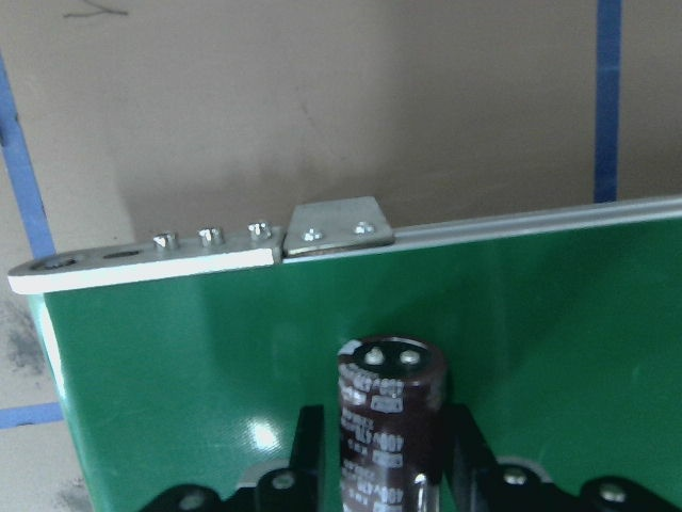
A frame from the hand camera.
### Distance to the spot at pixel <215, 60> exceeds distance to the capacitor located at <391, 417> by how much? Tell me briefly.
Just about 2.5 inches.

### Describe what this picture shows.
A black gripper holds a dark cylindrical capacitor with two metal terminals over a shiny green surface with a metal strip along its edge, and a grey-brown surface marked with blue tape lies beyond it.

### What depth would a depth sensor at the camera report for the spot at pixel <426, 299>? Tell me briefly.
Maybe 5.9 inches.

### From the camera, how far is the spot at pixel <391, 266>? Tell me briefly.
It's about 5.8 inches away.

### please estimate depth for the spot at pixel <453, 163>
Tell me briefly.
Somewhere near 8.2 inches.

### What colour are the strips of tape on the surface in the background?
The strips of tape are blue.

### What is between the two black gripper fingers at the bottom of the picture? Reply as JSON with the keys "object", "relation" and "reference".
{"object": "cylindrical capacitor", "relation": "between", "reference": "black gripper fingers"}

